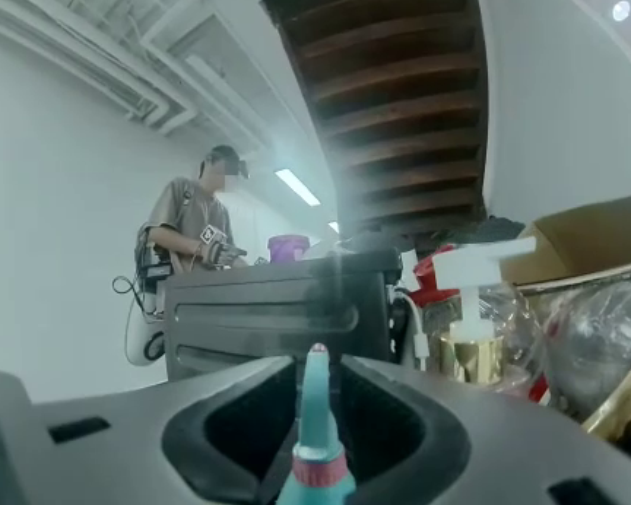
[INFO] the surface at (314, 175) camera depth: 9.5 feet
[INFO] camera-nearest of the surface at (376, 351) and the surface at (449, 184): The surface at (376, 351)
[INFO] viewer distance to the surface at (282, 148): 7.4 feet
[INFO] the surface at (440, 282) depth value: 0.4 feet
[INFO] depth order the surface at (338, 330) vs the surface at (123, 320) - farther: The surface at (123, 320)
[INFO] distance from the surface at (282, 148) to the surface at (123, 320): 7.0 feet
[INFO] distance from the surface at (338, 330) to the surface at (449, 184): 6.1 feet
